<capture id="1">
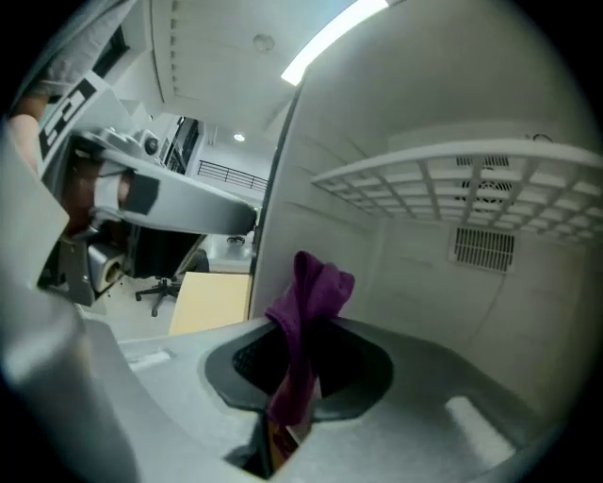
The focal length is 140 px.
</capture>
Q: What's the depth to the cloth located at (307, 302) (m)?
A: 0.095 m.
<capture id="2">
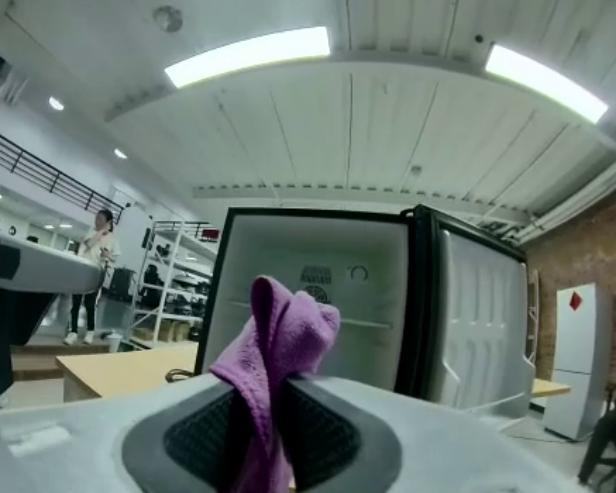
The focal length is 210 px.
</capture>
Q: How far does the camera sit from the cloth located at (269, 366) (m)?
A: 0.086 m.
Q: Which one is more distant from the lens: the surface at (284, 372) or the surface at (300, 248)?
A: The surface at (300, 248).
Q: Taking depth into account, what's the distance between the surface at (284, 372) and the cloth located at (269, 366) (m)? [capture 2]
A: 0.007 m.
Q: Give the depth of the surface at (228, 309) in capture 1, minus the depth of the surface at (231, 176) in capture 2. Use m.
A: -2.700 m.
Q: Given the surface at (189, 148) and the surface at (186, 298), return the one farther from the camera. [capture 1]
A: The surface at (189, 148).
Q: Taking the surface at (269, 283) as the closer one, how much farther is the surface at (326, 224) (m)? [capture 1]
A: 0.031 m.
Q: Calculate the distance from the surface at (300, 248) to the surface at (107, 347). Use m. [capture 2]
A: 2.743 m.
